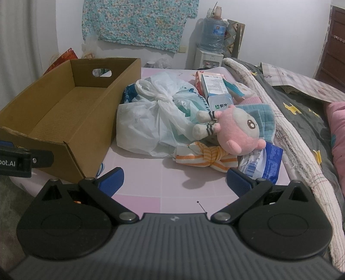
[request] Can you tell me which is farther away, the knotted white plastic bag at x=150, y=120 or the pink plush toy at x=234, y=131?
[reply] the knotted white plastic bag
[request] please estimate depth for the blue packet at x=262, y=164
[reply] ~26.5 cm
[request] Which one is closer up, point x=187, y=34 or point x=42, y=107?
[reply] point x=42, y=107
